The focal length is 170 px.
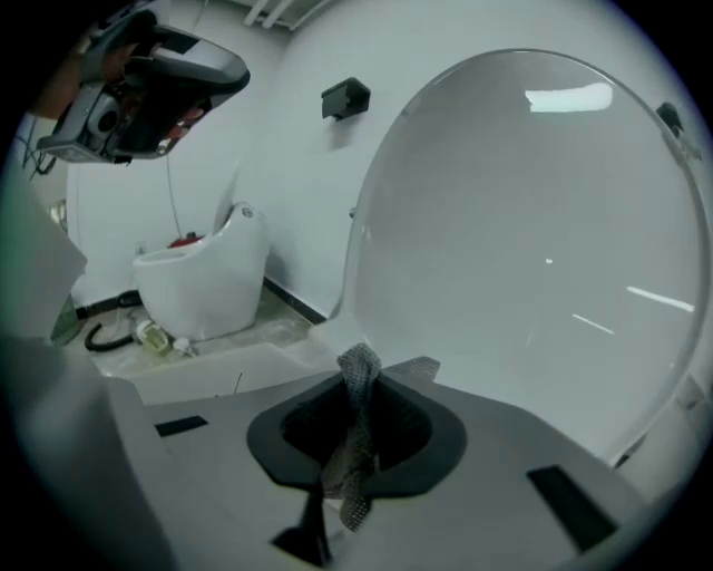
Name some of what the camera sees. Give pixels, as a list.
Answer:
- cloth [354,436]
- raised lid [536,222]

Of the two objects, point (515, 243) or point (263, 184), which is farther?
point (263, 184)

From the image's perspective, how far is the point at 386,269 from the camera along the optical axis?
18.2 cm

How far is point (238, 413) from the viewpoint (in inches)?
1.99

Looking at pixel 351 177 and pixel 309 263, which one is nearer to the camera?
pixel 351 177

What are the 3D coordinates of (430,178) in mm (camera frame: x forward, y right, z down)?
(149, 72, -108)

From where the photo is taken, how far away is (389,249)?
0.592 feet

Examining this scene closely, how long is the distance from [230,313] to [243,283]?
16.7cm

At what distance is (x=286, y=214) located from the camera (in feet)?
3.075

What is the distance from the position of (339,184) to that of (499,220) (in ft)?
2.241

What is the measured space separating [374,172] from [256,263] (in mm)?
743

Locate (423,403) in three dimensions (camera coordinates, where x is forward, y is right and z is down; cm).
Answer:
(6.2, 2.7, 5.1)

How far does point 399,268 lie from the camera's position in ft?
0.574

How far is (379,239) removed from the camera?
0.186 m

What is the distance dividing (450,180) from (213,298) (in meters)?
0.896

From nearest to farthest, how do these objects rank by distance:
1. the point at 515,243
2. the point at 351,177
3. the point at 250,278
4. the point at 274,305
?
1. the point at 515,243
2. the point at 351,177
3. the point at 250,278
4. the point at 274,305

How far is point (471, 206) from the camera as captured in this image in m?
0.128

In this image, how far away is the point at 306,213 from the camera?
812mm
